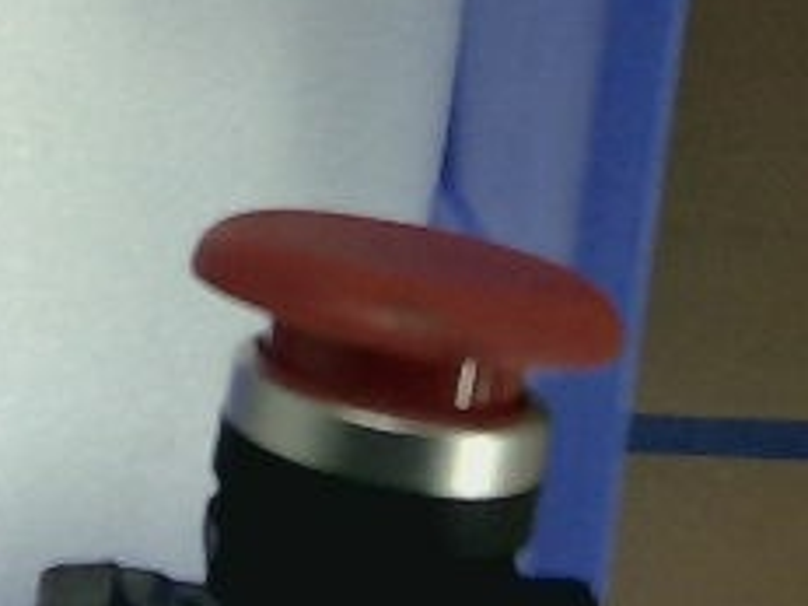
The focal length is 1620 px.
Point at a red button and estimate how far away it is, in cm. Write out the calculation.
Location: (400, 320)
Opposite edges: (198, 271), (599, 365)
Apparent span = √((599 − 198)² + (365 − 271)²) = 412 px
Physical span ≈ 3.9 cm
Depth = focal length × physical span / apparent span = 1620 × 3.9 / 412 = 15.3 cm
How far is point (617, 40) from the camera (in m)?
0.23
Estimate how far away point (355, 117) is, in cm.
33.7
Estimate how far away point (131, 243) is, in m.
0.34
